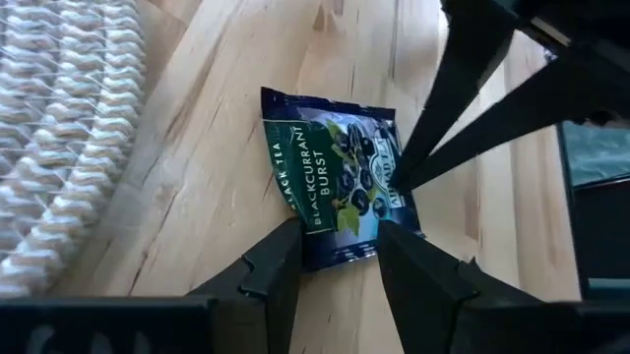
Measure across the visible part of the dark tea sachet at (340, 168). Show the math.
Actual size ≈ 6.4 cm
Endpoints: (324, 98), (360, 257)
Size in the image = √((360 - 324)² + (257 - 98)²) = 163 px
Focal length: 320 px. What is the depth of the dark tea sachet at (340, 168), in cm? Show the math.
Depth = focal length × actual size / size in the image = 320 × 6.4 / 163 = 12.6 cm
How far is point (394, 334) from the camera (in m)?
0.126
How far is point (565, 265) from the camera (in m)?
0.237
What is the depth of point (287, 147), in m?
0.112
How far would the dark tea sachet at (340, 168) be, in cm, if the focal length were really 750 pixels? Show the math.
Depth = focal length × actual size / size in the image = 750 × 6.4 / 163 = 29.4 cm
